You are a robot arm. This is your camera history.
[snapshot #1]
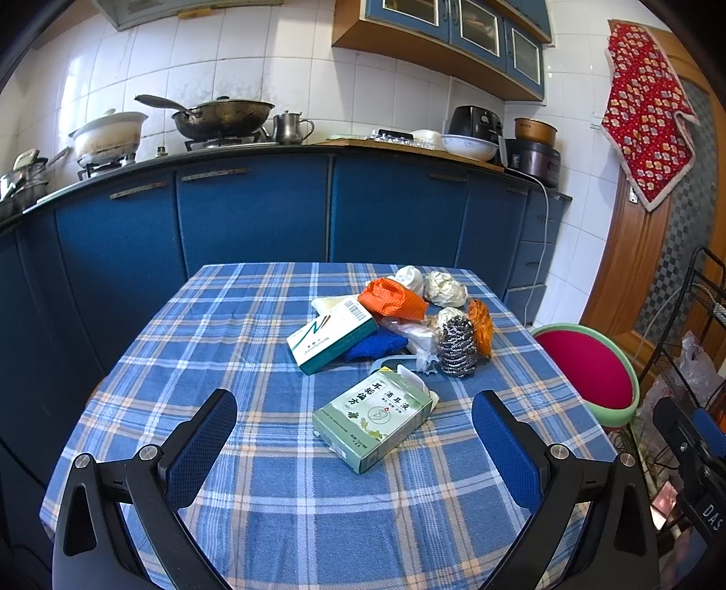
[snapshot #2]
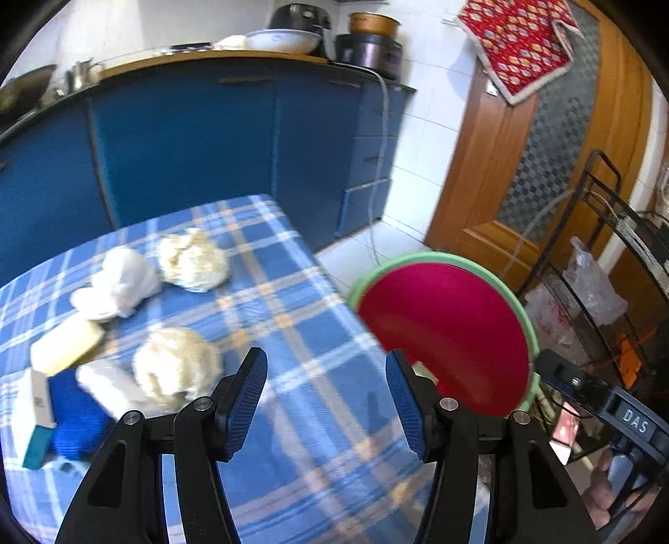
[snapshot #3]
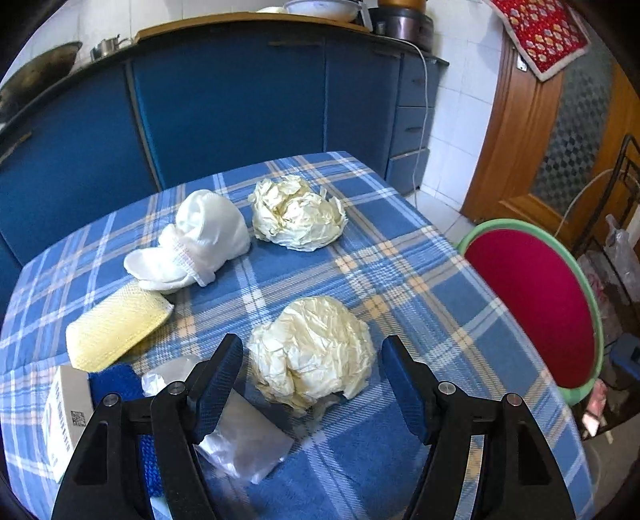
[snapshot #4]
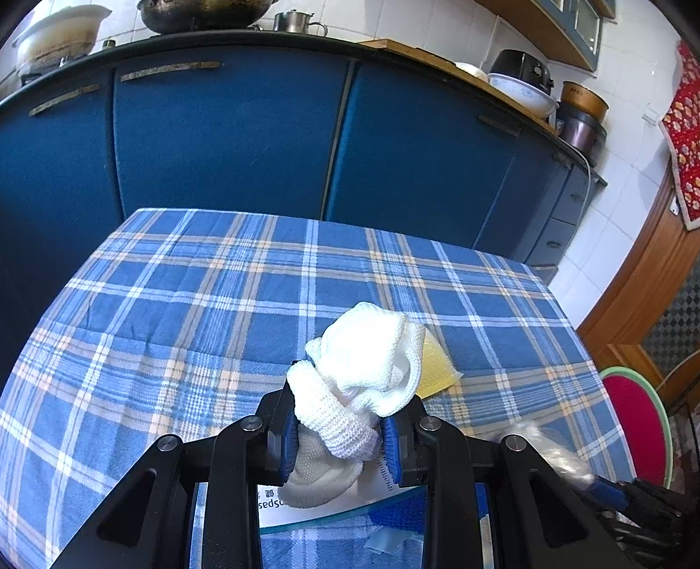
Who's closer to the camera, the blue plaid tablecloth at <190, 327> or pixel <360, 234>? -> the blue plaid tablecloth at <190, 327>
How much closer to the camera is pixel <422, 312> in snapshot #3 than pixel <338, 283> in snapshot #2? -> 86 centimeters
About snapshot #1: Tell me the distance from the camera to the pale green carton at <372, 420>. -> approx. 19 centimeters
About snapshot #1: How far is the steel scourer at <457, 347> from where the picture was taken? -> approx. 25 centimeters
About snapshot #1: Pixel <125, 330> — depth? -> approx. 54 centimeters
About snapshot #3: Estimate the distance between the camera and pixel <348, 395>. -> approx. 9 centimeters
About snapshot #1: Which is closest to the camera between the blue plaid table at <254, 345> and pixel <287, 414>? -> pixel <287, 414>
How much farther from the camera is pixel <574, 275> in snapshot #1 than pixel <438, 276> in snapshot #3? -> 91 centimeters
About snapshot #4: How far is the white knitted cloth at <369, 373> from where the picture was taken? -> approx. 8 centimeters
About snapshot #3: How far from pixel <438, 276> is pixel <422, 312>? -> approx. 3 centimeters
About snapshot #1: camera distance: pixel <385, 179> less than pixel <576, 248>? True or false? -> true
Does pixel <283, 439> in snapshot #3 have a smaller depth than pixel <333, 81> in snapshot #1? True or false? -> true
